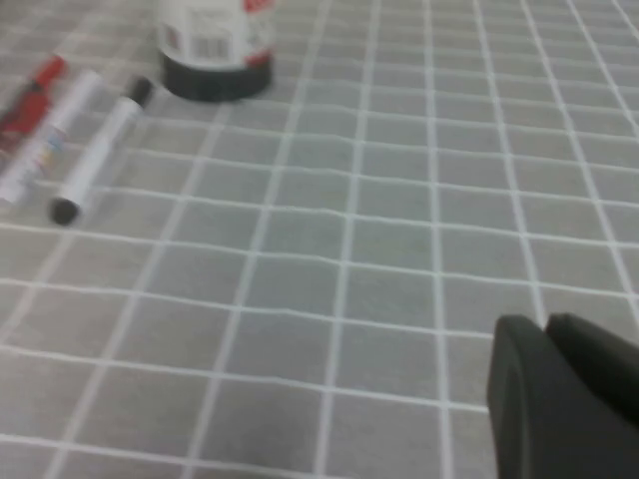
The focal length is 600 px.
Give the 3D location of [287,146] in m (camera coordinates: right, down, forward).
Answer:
(-0.016, -0.064, 0.384)

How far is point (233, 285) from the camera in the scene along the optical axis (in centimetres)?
29.2

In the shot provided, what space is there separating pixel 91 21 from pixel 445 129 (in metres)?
0.32

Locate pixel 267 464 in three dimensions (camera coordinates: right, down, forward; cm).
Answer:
(-1.6, 8.1, 22.3)

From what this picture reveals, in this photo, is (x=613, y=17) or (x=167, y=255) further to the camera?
(x=613, y=17)

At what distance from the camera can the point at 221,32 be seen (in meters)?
0.39

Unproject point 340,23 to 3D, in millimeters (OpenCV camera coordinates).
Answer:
(26, -196, 531)

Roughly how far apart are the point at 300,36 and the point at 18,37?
226mm

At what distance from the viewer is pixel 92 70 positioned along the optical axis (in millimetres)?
449

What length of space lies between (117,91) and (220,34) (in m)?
0.09

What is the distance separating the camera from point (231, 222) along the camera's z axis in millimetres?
328

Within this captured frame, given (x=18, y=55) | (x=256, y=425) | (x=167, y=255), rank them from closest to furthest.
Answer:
(x=256, y=425) < (x=167, y=255) < (x=18, y=55)

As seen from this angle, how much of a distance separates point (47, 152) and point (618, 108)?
1.249ft

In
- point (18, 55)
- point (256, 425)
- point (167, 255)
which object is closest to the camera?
point (256, 425)

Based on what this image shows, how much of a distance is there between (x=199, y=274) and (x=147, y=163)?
105 mm

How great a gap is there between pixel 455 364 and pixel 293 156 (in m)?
0.17

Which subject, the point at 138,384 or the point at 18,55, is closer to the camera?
the point at 138,384

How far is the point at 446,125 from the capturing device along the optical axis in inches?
16.08

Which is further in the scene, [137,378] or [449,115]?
[449,115]

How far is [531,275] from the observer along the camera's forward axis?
0.992ft

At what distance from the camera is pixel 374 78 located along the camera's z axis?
0.46 metres

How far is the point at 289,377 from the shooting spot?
0.25 metres

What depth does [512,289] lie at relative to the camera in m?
0.29
